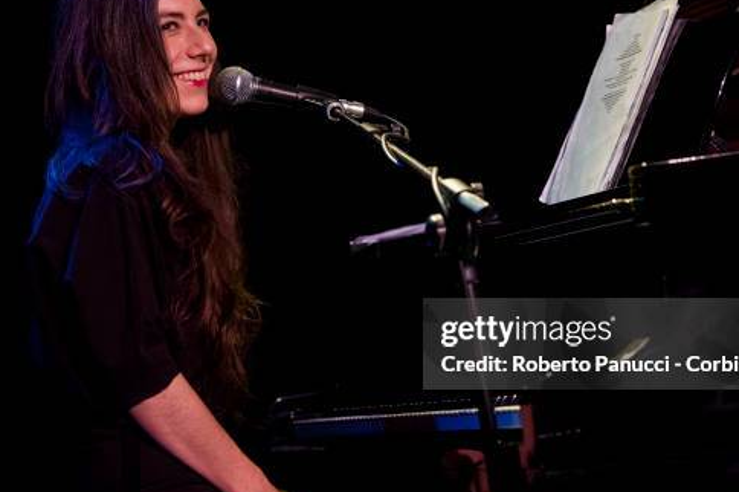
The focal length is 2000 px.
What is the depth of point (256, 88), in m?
2.71
